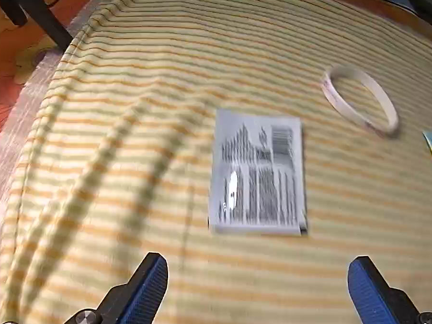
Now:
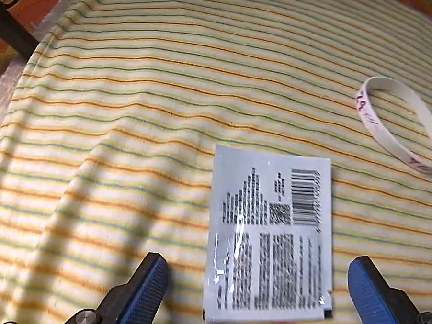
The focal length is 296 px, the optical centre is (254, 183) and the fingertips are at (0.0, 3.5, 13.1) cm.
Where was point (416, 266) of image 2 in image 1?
[375, 204]
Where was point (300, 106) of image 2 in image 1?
[278, 87]
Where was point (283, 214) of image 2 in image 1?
[266, 156]
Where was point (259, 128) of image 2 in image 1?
[248, 100]
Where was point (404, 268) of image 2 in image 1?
[364, 204]
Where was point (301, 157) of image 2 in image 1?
[279, 118]
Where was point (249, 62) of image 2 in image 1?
[240, 56]
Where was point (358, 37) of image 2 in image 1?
[327, 38]
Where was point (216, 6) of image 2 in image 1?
[214, 15]
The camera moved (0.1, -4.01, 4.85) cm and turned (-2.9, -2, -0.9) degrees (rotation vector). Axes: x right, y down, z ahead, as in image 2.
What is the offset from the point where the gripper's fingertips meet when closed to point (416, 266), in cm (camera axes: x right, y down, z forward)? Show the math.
Match in image 1: (375, 204)
Lens distortion: too large to triangulate
Depth by eye ≈ 13.9 cm
Right of the camera ≈ 8.9 cm
Down from the camera ≈ 4.5 cm
Offset = (right, down, depth) - fingertips = (8.9, 4.5, 13.9) - (0.0, 3.5, 13.1) = (8.9, 1.0, 0.8) cm
Would closing now pinch that exact spot? no
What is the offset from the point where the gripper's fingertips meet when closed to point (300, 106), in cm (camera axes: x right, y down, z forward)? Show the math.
Match in image 1: (278, 87)
Lens distortion: too large to triangulate
Depth by eye ≈ 16.2 cm
Right of the camera = (x - centre x) * depth / focal length = (300 - 254) * 16.2 / 296 = 2.5 cm
Down from the camera = (y - centre y) * depth / focal length = (106 - 183) * 16.2 / 296 = -4.2 cm
Offset = (right, down, depth) - fingertips = (2.5, -4.2, 16.2) - (0.0, 3.5, 13.1) = (2.5, -7.7, 3.1) cm
Would closing now pinch that exact spot? no
